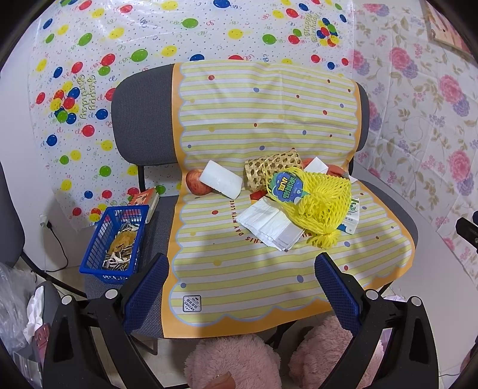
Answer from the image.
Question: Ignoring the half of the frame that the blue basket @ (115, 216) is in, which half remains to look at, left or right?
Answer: right

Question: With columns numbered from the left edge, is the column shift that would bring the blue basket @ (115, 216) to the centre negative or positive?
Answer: positive

